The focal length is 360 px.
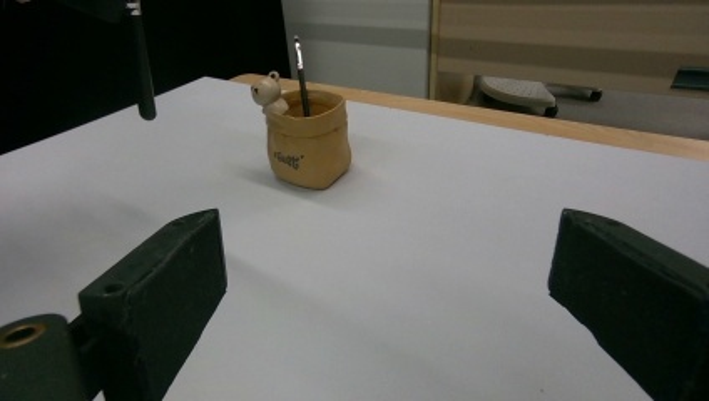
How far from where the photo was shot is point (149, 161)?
17.07 inches

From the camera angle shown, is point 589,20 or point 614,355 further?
point 589,20

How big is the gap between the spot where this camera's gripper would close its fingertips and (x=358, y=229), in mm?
193

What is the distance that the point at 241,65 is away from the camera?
1.502 metres

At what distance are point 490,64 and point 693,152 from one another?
1.142 metres

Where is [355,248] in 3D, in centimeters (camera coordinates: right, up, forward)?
(0.1, -3.8, 28.7)

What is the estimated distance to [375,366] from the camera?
0.207 m

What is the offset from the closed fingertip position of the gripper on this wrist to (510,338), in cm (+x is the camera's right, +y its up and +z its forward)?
(8.4, -7.6, 10.2)

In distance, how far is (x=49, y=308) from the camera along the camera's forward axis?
0.260m

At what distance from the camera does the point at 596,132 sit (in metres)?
0.445

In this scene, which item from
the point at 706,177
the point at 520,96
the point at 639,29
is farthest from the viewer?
the point at 520,96

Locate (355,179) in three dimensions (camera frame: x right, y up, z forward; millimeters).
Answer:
(1, 20, 366)

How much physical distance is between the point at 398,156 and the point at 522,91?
1713 mm

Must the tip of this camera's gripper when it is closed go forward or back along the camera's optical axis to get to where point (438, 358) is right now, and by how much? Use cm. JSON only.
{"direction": "forward", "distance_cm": 9.6}

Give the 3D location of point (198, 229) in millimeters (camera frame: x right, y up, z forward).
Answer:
(-33, -6, 78)

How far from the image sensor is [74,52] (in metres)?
1.004

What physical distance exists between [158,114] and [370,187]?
0.396 metres

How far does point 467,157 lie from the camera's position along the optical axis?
38.4cm

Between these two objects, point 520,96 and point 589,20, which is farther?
point 520,96

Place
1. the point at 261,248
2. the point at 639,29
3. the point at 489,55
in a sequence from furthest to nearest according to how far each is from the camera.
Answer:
the point at 489,55 > the point at 639,29 > the point at 261,248

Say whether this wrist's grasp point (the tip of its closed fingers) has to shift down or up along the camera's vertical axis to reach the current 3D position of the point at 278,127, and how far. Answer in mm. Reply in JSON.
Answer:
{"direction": "up", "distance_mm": 72}

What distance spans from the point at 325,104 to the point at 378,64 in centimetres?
136.6

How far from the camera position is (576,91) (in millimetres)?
1933

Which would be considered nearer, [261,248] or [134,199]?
[261,248]

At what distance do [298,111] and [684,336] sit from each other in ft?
1.120

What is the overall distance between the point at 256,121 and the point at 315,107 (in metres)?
0.172

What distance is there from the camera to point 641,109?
5.872 ft
